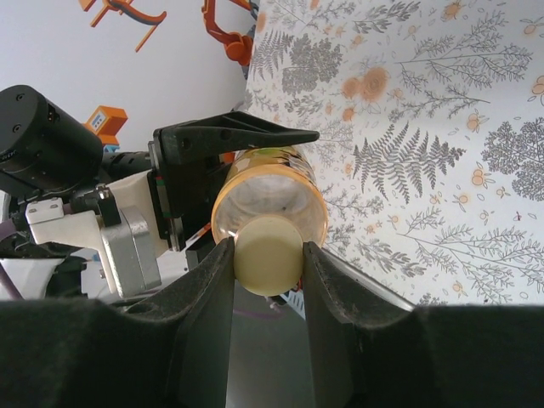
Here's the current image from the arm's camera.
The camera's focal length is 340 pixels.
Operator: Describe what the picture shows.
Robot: A black gripper on the left holds a clear, round-mouthed container while dark fingers at the bottom hold a pale yellow round object, with a leaf-and-flower patterned cloth behind them.
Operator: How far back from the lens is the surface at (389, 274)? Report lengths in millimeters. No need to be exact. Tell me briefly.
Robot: Approximately 434 mm.
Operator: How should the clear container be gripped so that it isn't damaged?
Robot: Gently but firmly around its sides, without squeezing hard.
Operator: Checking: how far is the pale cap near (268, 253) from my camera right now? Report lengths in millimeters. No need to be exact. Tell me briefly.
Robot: Somewhere near 135 mm.
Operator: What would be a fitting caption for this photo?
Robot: Robot grippers work with a clear container and a pale round piece above a botanical-print cloth.
